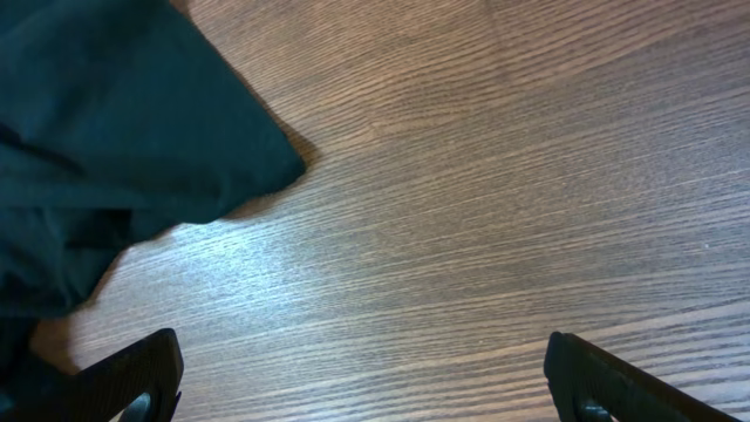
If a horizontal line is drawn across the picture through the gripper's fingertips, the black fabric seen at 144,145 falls above it.
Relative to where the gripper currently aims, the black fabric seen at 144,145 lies 157mm to the left and 3mm up.
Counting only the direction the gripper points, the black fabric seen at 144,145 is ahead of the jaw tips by 181mm.
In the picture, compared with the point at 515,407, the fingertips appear higher.
